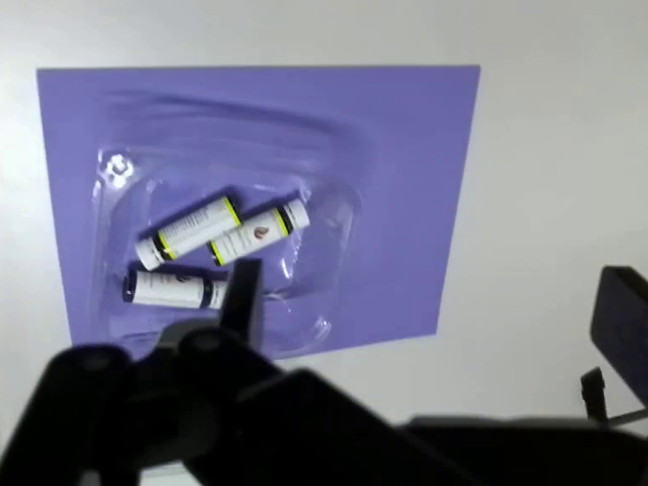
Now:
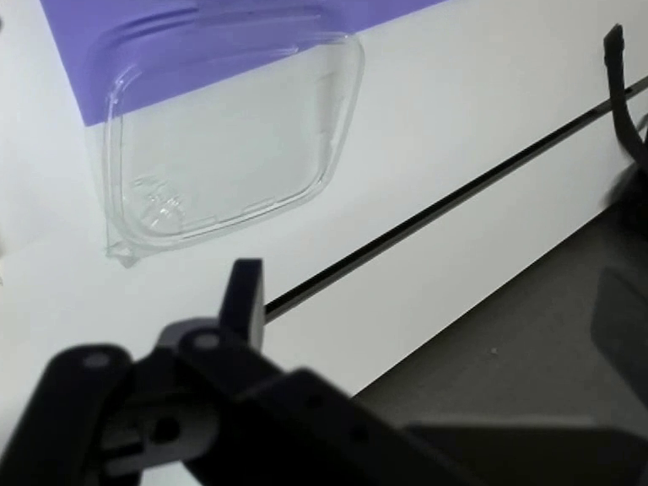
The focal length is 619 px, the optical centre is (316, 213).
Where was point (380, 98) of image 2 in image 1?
hidden
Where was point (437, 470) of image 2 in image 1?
on the gripper
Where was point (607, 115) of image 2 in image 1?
hidden
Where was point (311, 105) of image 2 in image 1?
hidden
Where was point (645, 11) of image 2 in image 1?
hidden
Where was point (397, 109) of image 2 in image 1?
hidden
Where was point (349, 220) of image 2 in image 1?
hidden
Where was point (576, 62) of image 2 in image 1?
[544, 392]
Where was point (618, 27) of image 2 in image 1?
[595, 370]
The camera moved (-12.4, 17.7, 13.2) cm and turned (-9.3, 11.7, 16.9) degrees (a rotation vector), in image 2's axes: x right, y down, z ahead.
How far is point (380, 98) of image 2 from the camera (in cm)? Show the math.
In image 1: hidden, so can't triangulate
Depth ≈ 47.6 cm
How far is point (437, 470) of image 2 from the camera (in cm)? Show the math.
In image 1: it moves with the camera, so can't triangulate
Depth ≈ 7.5 cm
